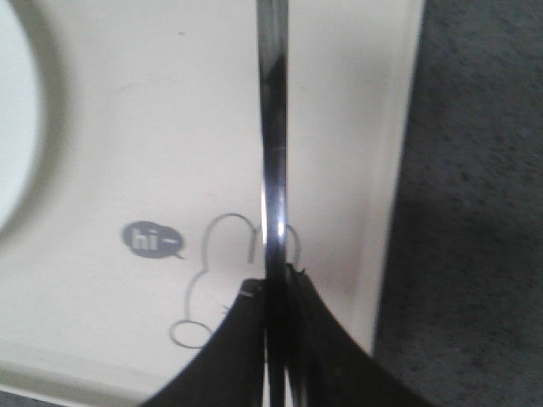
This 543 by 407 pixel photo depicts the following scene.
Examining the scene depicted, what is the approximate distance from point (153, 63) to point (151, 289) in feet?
0.375

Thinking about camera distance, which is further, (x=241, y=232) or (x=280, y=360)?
(x=241, y=232)

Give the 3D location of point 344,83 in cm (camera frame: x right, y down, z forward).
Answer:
(3.6, -5.9, 20.8)

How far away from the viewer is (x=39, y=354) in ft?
0.722

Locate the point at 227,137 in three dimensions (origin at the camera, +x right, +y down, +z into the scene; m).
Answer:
(-0.022, -0.033, 0.212)

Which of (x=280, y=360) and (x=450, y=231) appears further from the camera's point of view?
(x=450, y=231)

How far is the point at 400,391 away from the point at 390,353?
0.516 ft

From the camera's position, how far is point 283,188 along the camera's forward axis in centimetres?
10.5

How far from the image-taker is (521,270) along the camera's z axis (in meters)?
0.208

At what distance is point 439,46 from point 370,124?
1.99 inches

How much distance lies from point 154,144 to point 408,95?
0.423 feet

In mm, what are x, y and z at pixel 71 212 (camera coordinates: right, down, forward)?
(-101, 4, 217)

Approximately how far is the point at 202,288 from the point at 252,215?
0.146ft

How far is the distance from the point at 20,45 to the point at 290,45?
0.136 m

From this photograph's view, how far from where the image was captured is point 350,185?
0.687 feet

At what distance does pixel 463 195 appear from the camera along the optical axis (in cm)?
20.8

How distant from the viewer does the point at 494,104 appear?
0.678 feet

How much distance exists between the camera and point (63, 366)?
0.219 m

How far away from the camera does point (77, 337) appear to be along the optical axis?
21.9 centimetres

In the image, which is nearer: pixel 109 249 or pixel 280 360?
pixel 280 360

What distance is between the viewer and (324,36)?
20.8 centimetres
